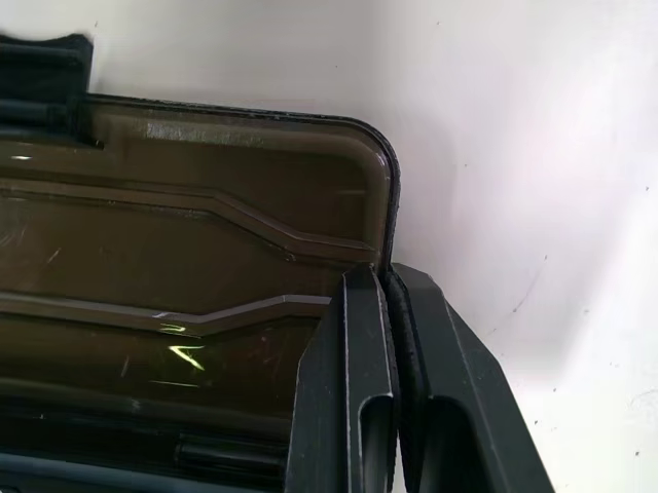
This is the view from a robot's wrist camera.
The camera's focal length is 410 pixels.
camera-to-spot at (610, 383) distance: 10.6 centimeters
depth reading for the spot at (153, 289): 10.5 centimeters
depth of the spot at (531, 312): 10.5 centimeters
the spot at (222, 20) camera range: 10.6 centimeters
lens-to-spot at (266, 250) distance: 9.9 centimeters
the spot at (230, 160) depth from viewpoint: 9.8 centimeters
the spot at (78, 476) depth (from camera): 9.3 centimeters
